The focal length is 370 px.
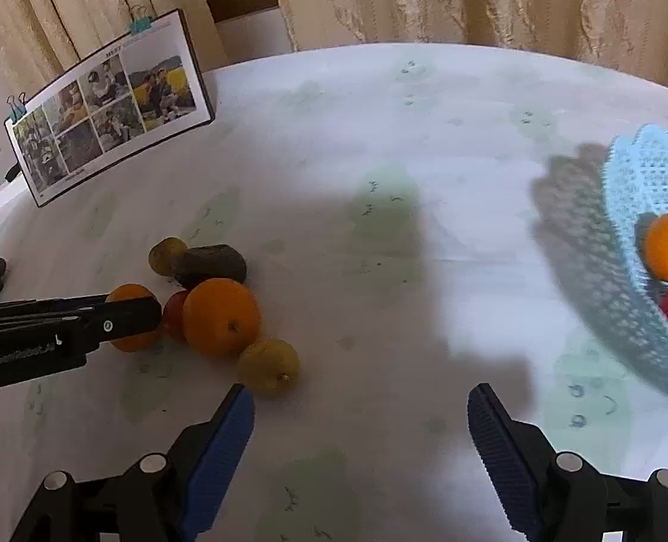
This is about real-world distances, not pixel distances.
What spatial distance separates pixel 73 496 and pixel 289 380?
10.5cm

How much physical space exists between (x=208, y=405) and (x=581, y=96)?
407 mm

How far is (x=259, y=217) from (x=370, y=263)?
0.294 ft

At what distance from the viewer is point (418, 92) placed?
0.312 metres

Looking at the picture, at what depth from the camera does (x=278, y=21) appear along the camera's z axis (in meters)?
0.609

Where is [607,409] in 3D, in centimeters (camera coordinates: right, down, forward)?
(12.1, 6.0, 12.1)

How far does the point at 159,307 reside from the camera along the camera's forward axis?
18.3 centimetres

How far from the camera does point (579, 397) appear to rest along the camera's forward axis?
0.421 ft

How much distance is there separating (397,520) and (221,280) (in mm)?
134

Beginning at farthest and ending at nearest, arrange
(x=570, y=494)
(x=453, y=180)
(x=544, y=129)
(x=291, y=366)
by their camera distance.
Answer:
(x=544, y=129) → (x=453, y=180) → (x=291, y=366) → (x=570, y=494)

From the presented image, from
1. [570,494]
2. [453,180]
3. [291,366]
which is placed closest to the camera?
[570,494]

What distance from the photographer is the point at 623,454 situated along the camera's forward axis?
0.106 m

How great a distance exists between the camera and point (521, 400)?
13.6cm

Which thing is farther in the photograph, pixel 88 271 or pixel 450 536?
pixel 88 271

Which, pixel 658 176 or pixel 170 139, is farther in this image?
pixel 170 139

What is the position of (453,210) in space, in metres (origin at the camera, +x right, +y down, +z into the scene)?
(0.071, -0.037, 0.211)

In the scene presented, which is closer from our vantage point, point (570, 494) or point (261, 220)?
point (570, 494)

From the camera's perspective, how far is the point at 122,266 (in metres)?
0.251

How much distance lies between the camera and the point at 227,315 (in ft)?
0.538

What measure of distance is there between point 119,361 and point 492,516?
21.7 centimetres

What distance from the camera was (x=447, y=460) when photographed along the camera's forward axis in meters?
0.129

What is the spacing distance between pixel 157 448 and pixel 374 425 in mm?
112

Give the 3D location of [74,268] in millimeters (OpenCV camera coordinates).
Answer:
(-233, -7, 270)
